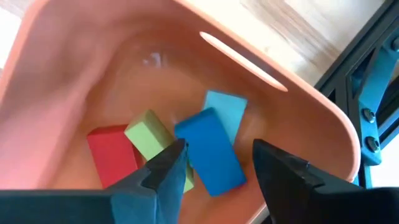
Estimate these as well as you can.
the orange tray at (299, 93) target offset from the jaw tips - right 34 mm, up 32 mm and back 6 mm
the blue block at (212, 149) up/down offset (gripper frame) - down 15 mm
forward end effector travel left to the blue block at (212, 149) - 23 mm
